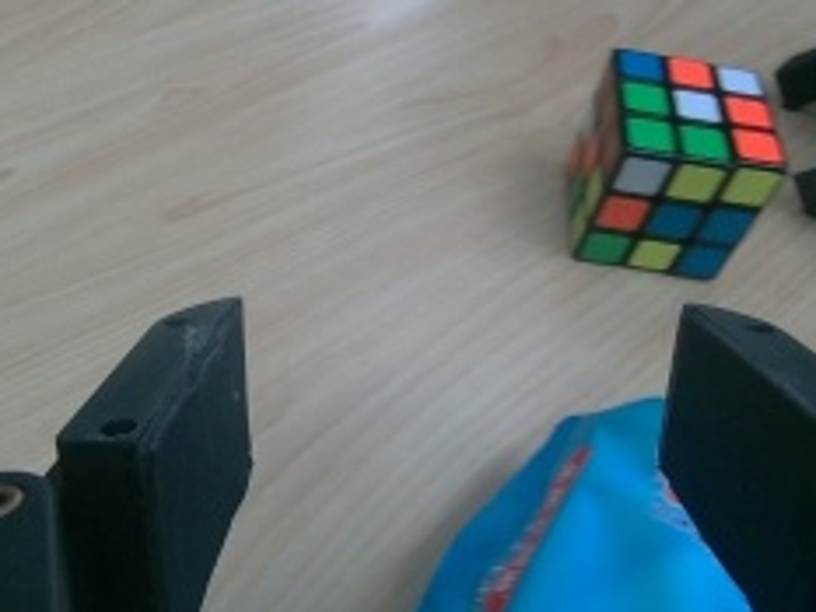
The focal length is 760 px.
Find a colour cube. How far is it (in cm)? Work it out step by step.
Location: (681, 155)
Edge pixels: (660, 272), (693, 61)
Apparent span = √((693 − 660)² + (272 − 61)²) = 214 px
True span ≈ 7.6 cm
Distance = focal length × true span / apparent span = 760 × 7.6 / 214 = 27.0 cm
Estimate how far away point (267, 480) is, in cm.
22.7
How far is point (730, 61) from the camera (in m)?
0.379
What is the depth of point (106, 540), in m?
0.072
